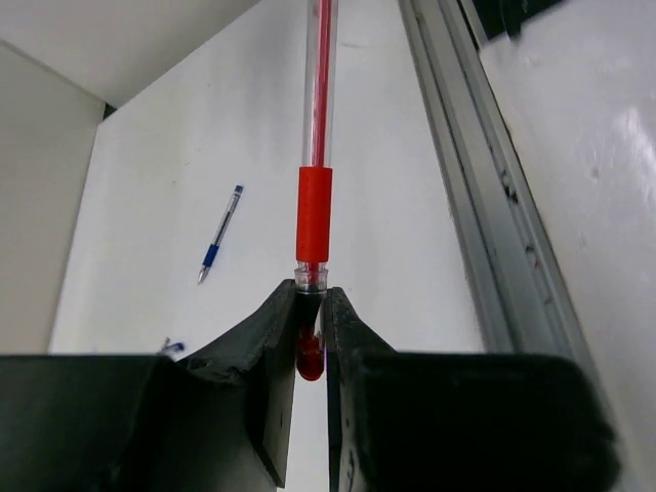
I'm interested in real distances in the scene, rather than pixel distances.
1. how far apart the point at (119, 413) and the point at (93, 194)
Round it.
Roughly 88 cm
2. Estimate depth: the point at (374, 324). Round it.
Roughly 36 cm
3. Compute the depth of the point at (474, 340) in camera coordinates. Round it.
Roughly 31 cm
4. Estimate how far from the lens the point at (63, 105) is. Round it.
Roughly 82 cm
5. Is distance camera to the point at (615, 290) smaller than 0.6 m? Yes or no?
Yes
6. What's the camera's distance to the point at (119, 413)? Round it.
Roughly 3 cm
